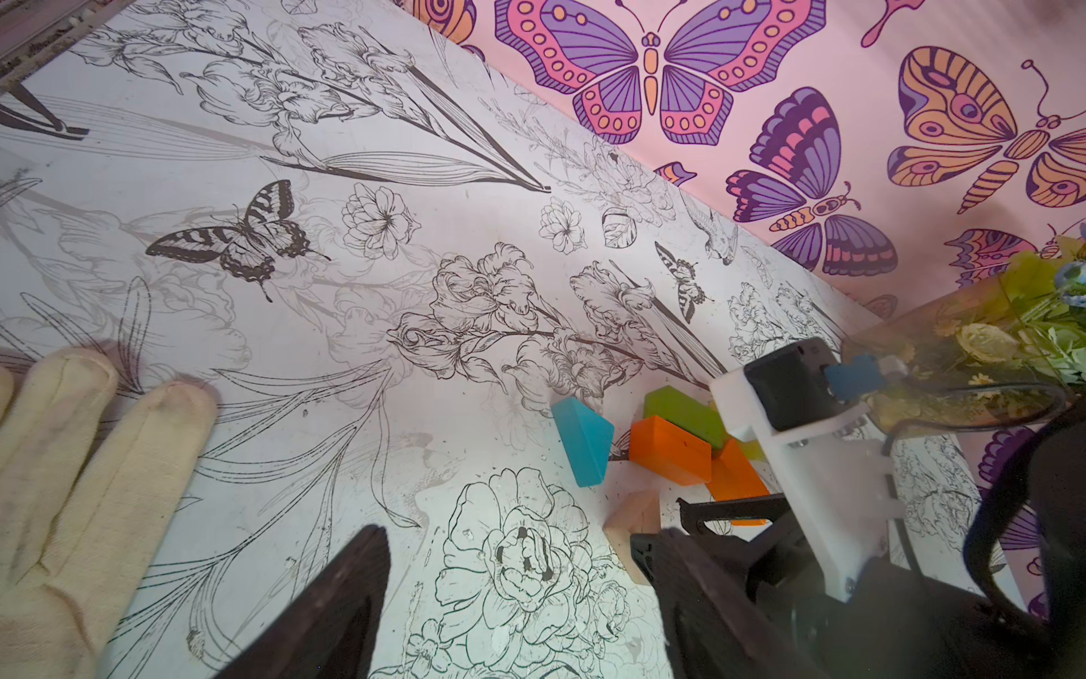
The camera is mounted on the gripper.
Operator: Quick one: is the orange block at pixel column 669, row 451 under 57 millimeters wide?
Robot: Yes
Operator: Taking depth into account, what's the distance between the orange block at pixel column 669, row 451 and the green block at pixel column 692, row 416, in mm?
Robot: 45 millimeters
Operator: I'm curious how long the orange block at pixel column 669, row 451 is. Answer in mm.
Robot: 70 millimeters
